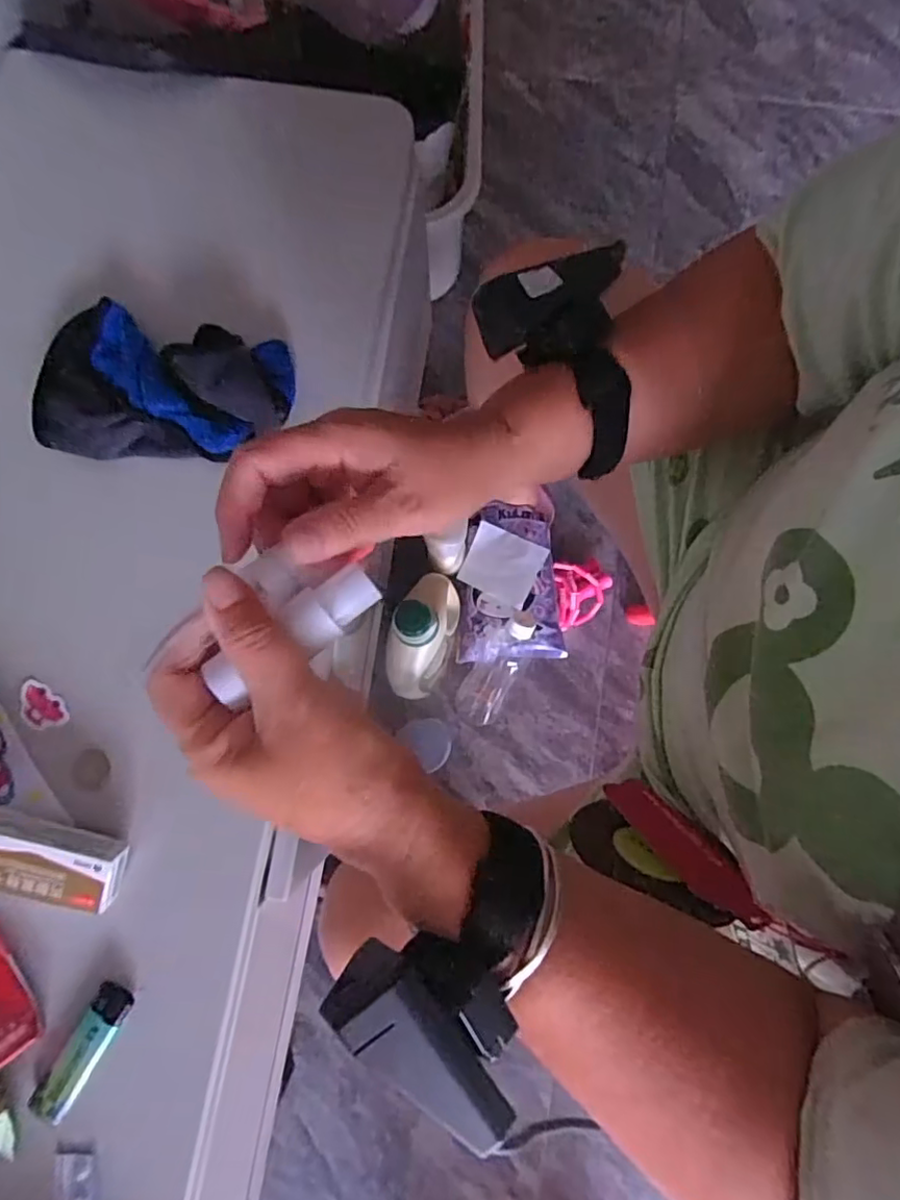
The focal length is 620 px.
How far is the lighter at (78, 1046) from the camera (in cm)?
35.8
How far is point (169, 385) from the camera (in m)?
0.40
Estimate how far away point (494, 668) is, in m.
0.70
